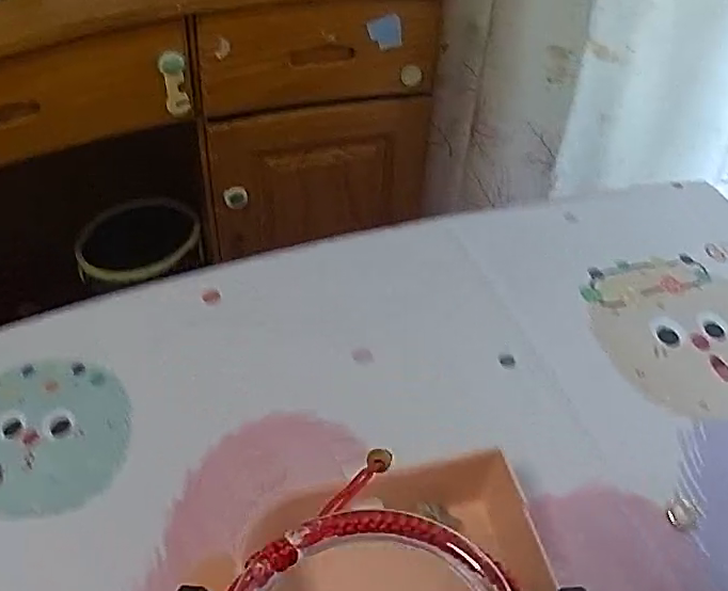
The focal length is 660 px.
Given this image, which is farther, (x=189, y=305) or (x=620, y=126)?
(x=620, y=126)

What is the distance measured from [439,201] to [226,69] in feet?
1.323

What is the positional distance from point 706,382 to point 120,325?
39.5cm

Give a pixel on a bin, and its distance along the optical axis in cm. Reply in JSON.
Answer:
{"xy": [139, 242], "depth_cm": 118.8}

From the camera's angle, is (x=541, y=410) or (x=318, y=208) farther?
(x=318, y=208)

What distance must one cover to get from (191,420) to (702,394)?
0.326 m

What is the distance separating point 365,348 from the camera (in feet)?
1.337

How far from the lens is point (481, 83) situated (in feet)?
2.767

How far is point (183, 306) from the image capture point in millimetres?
429

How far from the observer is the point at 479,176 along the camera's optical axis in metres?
0.903

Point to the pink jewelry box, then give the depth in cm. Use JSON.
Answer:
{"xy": [489, 480], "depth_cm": 30.7}

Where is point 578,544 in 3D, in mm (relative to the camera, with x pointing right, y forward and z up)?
(112, 310, -127)

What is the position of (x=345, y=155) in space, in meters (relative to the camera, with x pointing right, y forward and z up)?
(-0.028, 0.968, 0.211)

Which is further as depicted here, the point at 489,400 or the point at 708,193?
the point at 708,193

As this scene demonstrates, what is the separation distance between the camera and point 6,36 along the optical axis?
26.98 inches

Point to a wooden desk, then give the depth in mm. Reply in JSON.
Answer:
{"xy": [62, 101], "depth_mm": 758}

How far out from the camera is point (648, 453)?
0.355 m

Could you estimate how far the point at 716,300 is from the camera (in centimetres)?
46.4

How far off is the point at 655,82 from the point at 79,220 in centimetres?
96.8

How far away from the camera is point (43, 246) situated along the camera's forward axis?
1139 millimetres

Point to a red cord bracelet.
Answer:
(286,552)
